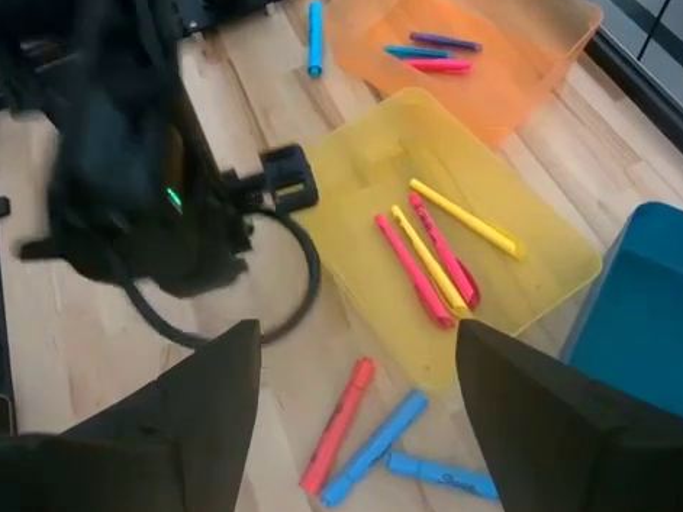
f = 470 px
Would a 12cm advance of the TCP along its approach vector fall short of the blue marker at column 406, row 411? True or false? true
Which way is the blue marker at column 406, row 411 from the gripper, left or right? right
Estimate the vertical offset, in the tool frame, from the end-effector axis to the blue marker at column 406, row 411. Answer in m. down by 0.205m
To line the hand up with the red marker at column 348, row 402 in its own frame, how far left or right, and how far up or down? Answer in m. right by 0.015m, then down by 0.204m
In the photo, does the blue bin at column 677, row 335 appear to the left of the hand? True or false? false
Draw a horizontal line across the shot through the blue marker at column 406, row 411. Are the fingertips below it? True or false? false
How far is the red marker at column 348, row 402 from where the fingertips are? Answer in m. 0.318m
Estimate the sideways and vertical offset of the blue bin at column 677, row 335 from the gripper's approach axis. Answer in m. right by 0.306m, then down by 0.151m
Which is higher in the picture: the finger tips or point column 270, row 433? the finger tips
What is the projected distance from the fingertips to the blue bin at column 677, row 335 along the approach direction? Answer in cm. 26.5cm
